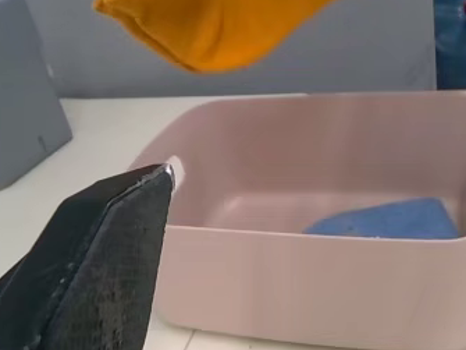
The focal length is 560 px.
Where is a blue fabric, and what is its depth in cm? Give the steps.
Pixel: (416, 219)
Edges: (324, 218), (451, 218)
Size in pixels = 451 − 324 = 127 px
Actual size ≈ 9.2 cm
Depth = focal length × actual size / size in pixels = 560 × 9.2 / 127 = 40.6 cm
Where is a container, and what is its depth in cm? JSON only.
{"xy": [271, 289], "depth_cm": 31.5}
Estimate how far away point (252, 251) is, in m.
0.298
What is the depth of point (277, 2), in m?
0.257
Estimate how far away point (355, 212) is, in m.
0.417
